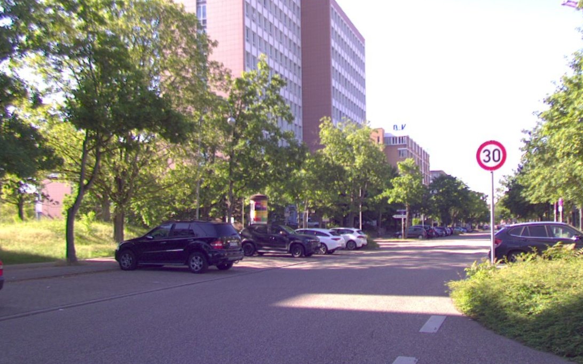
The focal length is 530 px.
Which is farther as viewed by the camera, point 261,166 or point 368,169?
point 368,169

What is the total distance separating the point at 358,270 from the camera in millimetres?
19390

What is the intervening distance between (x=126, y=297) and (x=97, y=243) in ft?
67.1

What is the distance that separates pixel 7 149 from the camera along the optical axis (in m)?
18.0

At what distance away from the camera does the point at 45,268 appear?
20.4m

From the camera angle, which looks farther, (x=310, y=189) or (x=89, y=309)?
(x=310, y=189)

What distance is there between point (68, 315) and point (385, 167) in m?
32.5

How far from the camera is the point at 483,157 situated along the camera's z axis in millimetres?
10134

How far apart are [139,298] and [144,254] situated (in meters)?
6.22

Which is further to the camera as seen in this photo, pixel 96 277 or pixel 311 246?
pixel 311 246

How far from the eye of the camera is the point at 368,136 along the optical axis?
36948mm

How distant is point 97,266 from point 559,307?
727 inches

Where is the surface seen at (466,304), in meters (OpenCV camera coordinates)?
(3.19, 2.17, 9.41)

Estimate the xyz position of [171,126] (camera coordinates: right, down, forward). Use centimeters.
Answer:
(-428, -192, 1970)

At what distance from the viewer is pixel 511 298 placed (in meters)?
7.53

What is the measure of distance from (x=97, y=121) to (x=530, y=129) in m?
32.0

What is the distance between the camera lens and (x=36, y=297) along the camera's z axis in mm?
12541

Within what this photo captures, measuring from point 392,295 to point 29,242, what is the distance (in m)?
22.6

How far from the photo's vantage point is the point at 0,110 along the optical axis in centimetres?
2154

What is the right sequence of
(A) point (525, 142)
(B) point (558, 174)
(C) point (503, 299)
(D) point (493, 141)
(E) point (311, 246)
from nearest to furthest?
(C) point (503, 299), (D) point (493, 141), (E) point (311, 246), (B) point (558, 174), (A) point (525, 142)

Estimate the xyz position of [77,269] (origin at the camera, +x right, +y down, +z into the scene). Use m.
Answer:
(-7.56, 3.05, 19.33)

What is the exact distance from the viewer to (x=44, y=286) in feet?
47.9

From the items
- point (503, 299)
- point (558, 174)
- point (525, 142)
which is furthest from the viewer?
point (525, 142)
